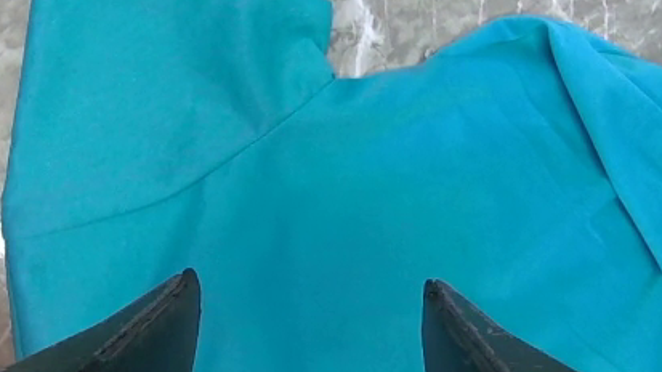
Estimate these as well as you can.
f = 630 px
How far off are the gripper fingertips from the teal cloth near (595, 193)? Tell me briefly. About 10.8 inches straight-line.
